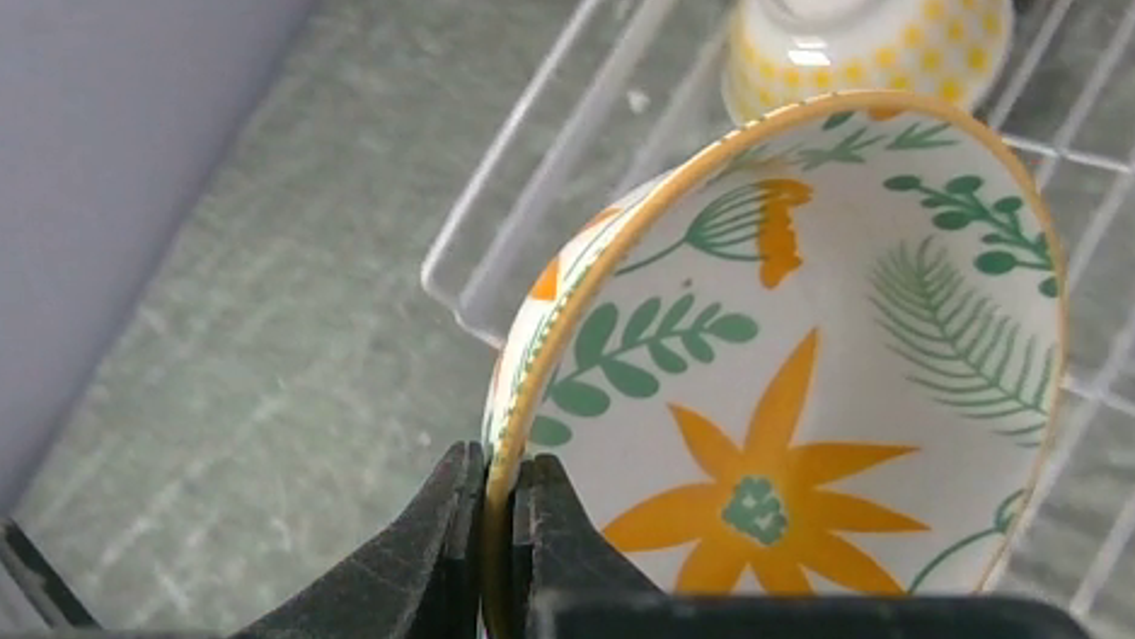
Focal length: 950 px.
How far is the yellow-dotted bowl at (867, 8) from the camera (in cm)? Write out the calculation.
Physical size ≈ 11.1 cm
Edges: (730, 19), (1010, 2)
Size in pixels = √((1010 - 730)² + (19 - 2)²) = 281 px
Depth = focal length × physical size / size in pixels = 950 × 11.1 / 281 = 37.5 cm
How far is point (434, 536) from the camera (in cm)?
10.3
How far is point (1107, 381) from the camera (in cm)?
35.5
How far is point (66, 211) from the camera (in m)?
0.67
